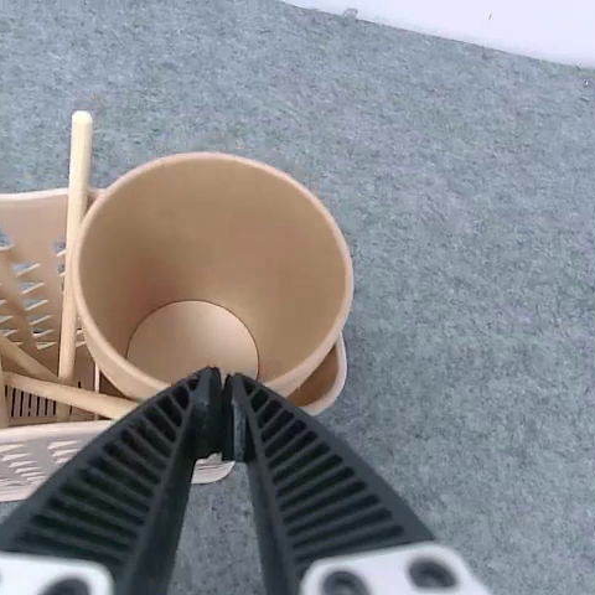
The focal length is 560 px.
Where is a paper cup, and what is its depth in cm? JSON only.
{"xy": [210, 260], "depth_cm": 20.7}
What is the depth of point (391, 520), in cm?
8.8
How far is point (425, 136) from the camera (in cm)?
44.5
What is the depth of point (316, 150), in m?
0.417
